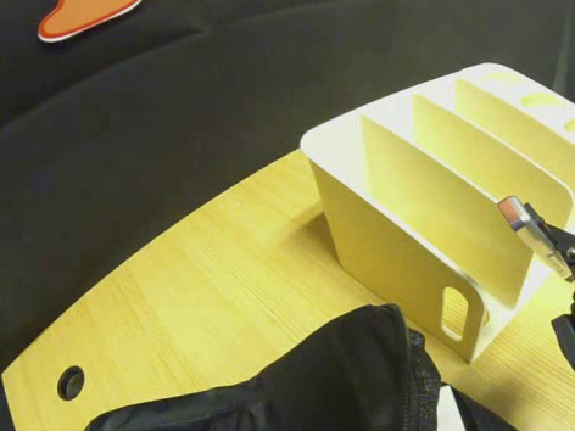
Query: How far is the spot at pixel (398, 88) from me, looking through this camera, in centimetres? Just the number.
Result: 69.9
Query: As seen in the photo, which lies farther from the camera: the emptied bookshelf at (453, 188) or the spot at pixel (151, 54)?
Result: spot at pixel (151, 54)
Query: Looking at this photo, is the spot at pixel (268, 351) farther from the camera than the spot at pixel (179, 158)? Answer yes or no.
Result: no
